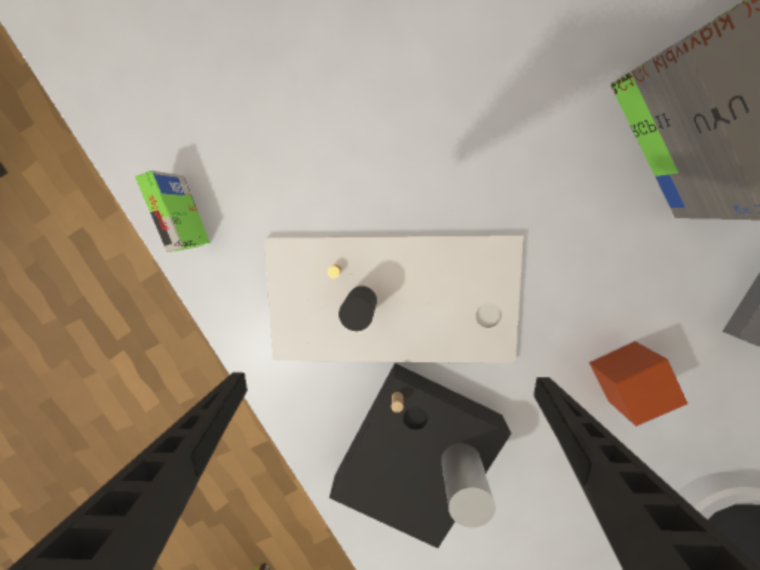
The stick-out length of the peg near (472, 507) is 0.047 m.
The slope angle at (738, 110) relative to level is 0°.
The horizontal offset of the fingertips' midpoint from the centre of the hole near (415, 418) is 0.097 m.
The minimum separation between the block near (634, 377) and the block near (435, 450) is 0.080 m.
